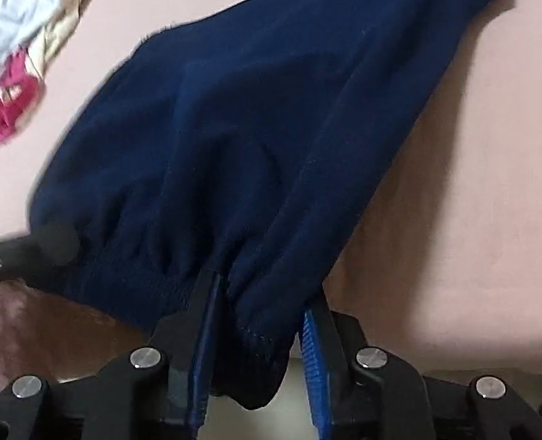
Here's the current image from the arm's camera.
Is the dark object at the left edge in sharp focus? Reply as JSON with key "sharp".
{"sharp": false}
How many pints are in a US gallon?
8 pints
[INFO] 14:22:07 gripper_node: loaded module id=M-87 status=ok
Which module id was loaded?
M-87
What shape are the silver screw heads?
The silver screw heads are round.
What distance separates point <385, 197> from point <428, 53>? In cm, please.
6.7 centimeters
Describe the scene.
A dark gripper at the bottom of the view is at a piece of navy blue fabric, which hangs in folds over a pale pinkish surface. Part of a white and pink patterned item shows at the top left, and a blurry dark object sticks in from the left edge.
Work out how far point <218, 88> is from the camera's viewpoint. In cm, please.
16.3 centimeters
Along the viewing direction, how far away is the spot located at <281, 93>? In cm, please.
16.1 centimeters
